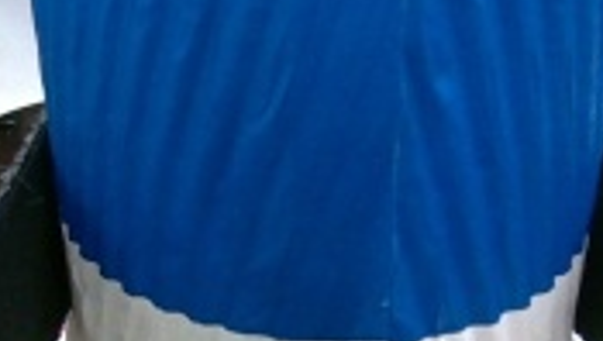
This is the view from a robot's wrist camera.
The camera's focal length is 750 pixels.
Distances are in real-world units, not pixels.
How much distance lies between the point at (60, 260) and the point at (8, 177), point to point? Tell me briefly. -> Just about 0.016 m.
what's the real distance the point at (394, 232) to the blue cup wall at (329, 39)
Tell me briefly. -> Around 0.019 m.
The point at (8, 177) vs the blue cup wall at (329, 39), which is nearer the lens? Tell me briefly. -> Closer: the blue cup wall at (329, 39)
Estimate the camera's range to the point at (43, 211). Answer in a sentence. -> The depth is 0.091 m.
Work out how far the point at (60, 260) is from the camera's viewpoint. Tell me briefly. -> Roughly 0.096 m from the viewpoint.
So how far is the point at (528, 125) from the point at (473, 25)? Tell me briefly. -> Around 0.013 m, point to point.
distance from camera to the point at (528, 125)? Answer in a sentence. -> It's 0.072 m away.
